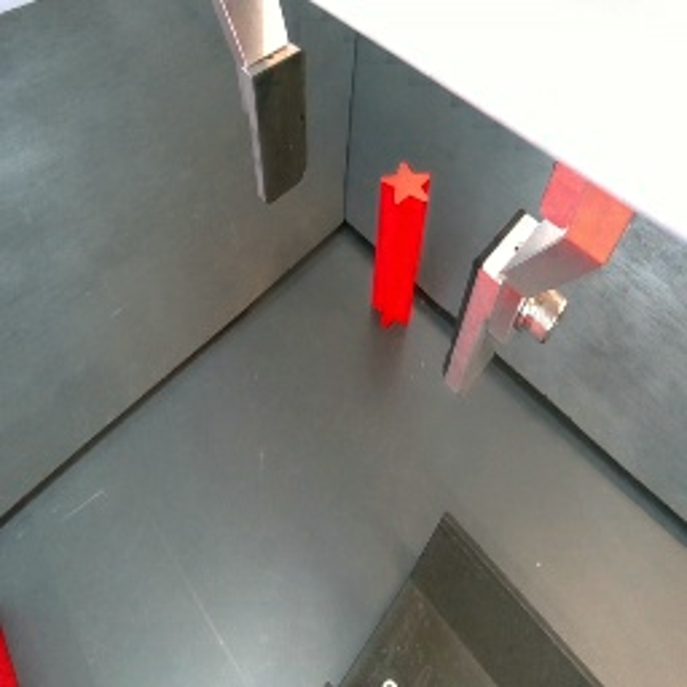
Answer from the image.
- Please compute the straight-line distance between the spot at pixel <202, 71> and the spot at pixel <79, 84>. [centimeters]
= 8.9
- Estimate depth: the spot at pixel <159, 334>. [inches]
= 12.8
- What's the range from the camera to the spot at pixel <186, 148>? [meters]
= 0.331
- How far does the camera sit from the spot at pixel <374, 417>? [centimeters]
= 32.3
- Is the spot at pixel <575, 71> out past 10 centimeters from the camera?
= no
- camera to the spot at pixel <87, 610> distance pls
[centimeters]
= 26.0
